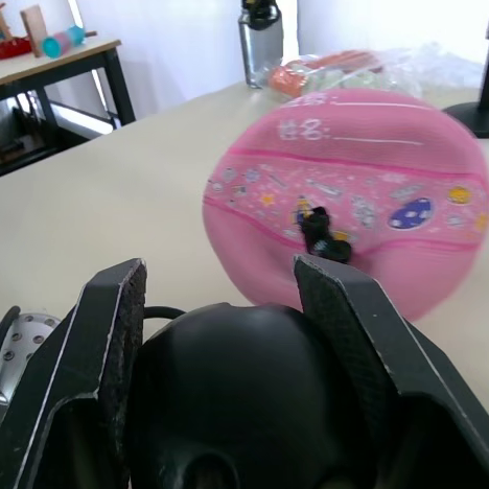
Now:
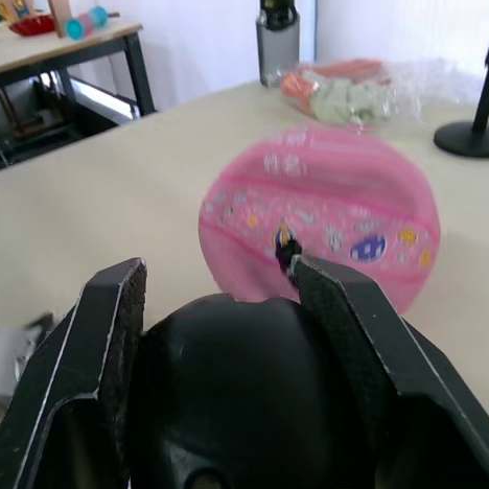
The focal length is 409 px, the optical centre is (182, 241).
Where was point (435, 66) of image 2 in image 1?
[430, 49]
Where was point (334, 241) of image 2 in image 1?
[365, 214]
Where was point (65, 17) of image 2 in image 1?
[41, 37]
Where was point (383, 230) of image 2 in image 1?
[427, 193]
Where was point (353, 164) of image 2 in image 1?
[383, 122]
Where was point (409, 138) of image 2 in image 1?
hidden
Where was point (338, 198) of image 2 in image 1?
[365, 164]
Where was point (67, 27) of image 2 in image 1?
[43, 46]
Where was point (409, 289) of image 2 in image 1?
[463, 258]
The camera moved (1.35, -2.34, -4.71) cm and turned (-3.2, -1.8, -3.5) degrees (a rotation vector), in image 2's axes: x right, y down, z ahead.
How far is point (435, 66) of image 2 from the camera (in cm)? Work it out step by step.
In image 1: (430, 49)
Lens distortion: small
Without the rotation = (430, 49) rotated by (3.2, 1.8, 3.5) degrees = (468, 33)
Shift in x = 468 - 435 = 33 px
Pixels from centre = 468 - 182 = 286 px
Depth = (focal length * move right - pixels from centre * move ahead) / shift = (409 * 1.35 - 286 * (-4.71)) / 33 = (552.15 - (-1347.06)) / 33 = 1899.21 / 33 = 57.6 cm
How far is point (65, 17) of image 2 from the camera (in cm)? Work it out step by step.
In image 1: (41, 37)
Lens distortion: small
Without the rotation = (41, 37) rotated by (3.2, 1.8, 3.5) degrees = (65, 2)
Shift in y = 2 - 17 = -15 px
Pixels from centre = 2 - 241 = -239 px
Depth = (focal length * move down - pixels from centre * move ahead) / shift = (409 * (-2.34) - (-239) * (-4.71)) / (-15) = (-957.06 - 1125.69) / (-15) = -2082.75 / (-15) = 138.8 cm
